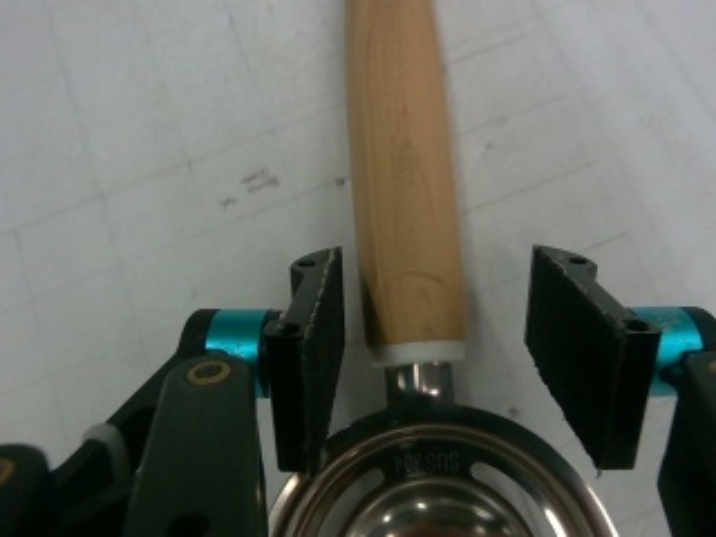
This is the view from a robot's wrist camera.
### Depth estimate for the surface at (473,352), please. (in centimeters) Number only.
11.3

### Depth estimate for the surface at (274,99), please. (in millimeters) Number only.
127

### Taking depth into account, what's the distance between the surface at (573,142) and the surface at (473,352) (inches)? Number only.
2.3

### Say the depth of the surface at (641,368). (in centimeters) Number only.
6.4

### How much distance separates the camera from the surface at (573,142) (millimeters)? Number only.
119

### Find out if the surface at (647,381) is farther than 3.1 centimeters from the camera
yes

